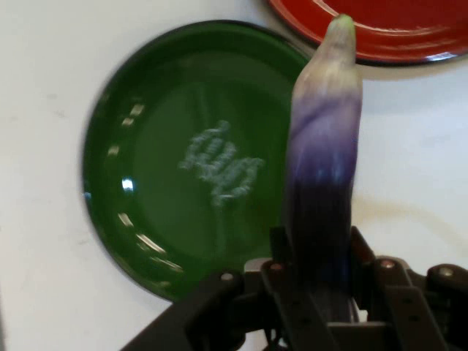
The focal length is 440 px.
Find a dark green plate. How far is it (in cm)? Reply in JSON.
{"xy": [158, 169], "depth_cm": 38.5}
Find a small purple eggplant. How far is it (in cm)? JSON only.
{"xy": [323, 169], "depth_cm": 15.5}
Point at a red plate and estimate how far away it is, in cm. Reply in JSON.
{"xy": [387, 41], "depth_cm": 32.9}
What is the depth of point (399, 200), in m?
0.337
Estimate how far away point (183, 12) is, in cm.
38.0
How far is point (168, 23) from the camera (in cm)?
38.4
